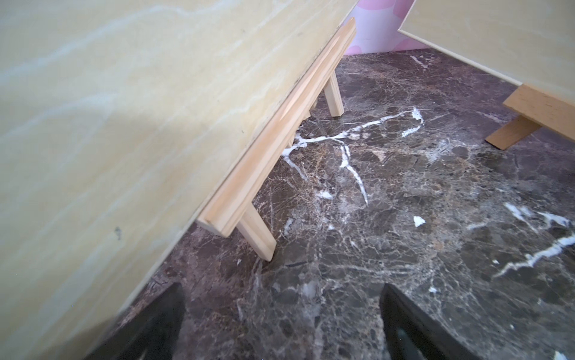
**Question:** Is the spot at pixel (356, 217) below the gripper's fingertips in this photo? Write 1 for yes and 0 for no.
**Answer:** 0.

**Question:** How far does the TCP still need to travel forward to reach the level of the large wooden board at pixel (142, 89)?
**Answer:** Approximately 15 mm.

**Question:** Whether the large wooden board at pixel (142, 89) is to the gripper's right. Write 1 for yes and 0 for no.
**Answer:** 0

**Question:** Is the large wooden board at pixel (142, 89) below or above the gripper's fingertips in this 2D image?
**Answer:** Above.

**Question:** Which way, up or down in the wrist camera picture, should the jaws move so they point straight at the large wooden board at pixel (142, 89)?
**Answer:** Up.

